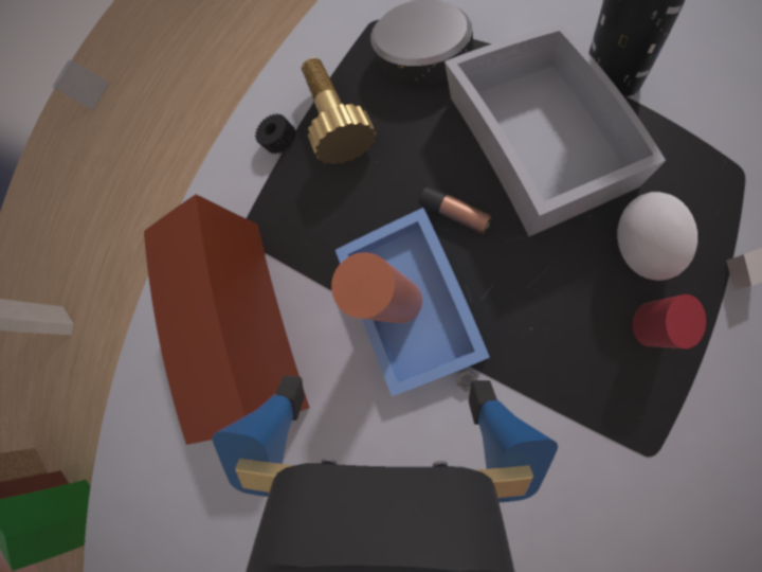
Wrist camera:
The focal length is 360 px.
fingertips to the cylinder @ <375, 290> ... 6 millimeters left, 38 millimeters up and 25 millimeters forward.
gripper tip distance to the cylinder @ <670, 322> ... 164 millimeters.
gripper lateral delta to the block @ <215, 316> ... 103 millimeters left.
left/right shift for the spot at pixel <541, 104> ... 119 millimeters right.
the tray @ <551, 125> position wrt fingertips ... 124 millimeters right, 126 millimeters up and 141 millimeters forward.
TCP lateral offset to the ball ... 155 millimeters right.
the battery L/R of the fingertips ... Right.
